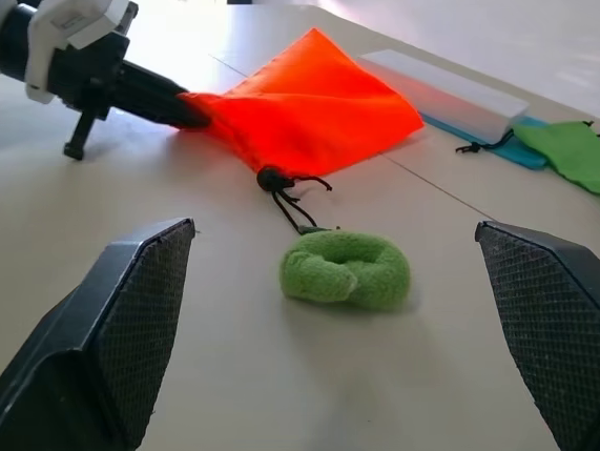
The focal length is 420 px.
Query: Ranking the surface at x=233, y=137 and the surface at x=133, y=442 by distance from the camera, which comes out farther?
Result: The surface at x=233, y=137.
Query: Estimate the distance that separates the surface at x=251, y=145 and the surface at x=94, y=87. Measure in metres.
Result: About 0.116 meters.
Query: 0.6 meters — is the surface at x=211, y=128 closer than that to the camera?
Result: Yes.
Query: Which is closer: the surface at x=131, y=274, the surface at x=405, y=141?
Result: The surface at x=131, y=274.
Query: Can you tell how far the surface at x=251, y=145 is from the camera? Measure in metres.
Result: About 0.322 meters.
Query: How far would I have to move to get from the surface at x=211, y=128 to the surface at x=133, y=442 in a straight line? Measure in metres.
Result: About 0.297 meters.
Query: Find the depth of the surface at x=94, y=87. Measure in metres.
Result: About 0.274 meters.
